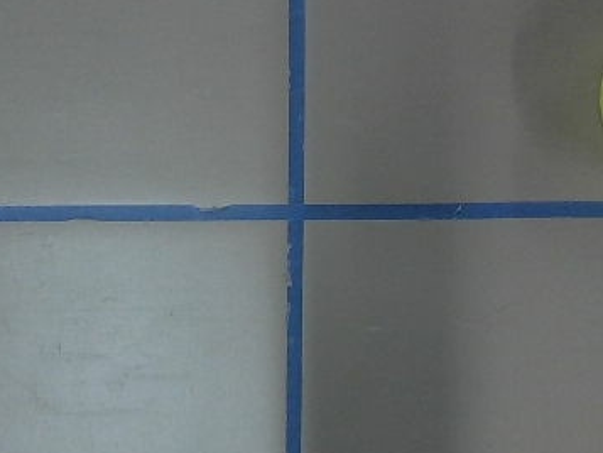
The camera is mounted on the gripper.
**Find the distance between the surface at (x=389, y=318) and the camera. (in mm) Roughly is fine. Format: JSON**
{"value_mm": 503}

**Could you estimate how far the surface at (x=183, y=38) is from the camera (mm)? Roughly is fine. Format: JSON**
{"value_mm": 483}

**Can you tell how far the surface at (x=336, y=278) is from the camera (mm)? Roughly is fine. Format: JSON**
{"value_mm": 499}

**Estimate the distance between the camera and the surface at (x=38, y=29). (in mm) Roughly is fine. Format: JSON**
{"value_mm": 478}

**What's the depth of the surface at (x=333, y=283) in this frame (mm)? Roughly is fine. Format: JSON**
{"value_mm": 499}

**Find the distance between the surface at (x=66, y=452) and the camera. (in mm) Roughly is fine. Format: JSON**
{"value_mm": 495}

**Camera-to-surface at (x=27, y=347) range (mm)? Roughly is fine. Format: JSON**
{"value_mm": 489}

